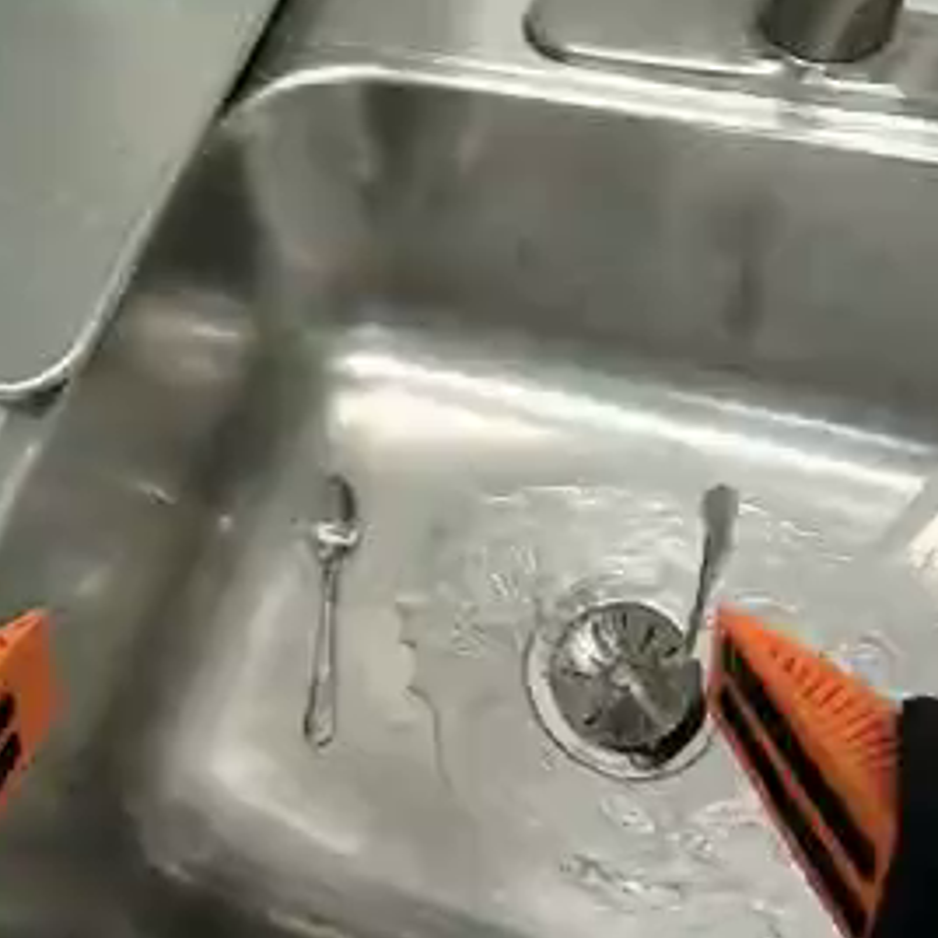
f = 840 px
Operator: Would a small pan to the left move the round drain closer to the edge of the picture?
Robot: Yes.
Operator: Assuming grippers parked at each side edge of the image and the closer one picks things up, will the right gripper pick up the round drain?
Robot: Yes.
